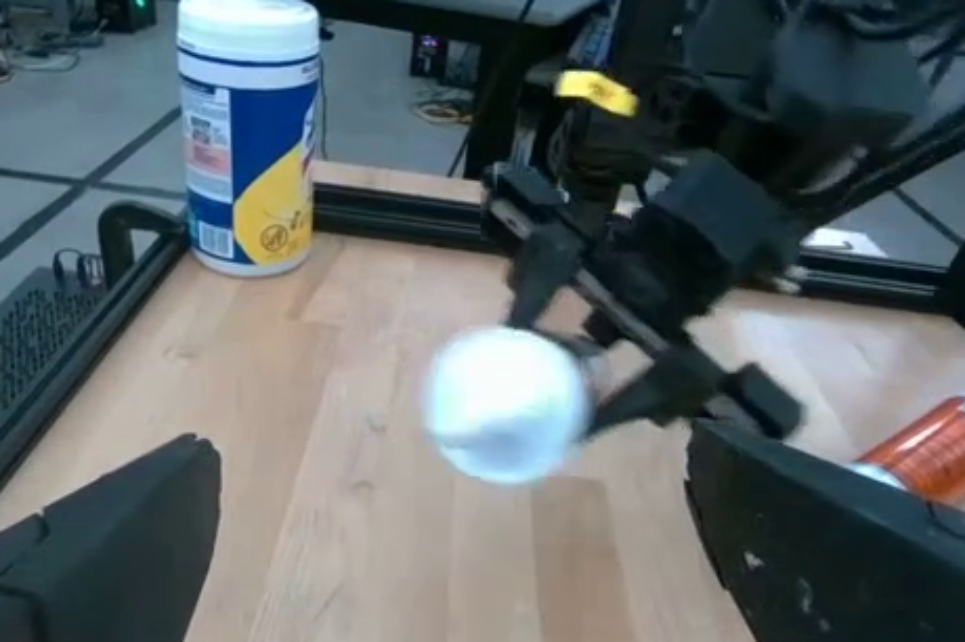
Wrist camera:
In gripper-forward terms, how far away is the orange sealant tube from the tips? In centimeters, please. Tell me briefly.
Answer: 25.5 cm from the fingertips.
Does the orange sealant tube appear on the right-hand side relative to the gripper? True or false?
Answer: true
up or down in the picture so the gripper points at the orange sealant tube
Tell me briefly.
Answer: Should be down.
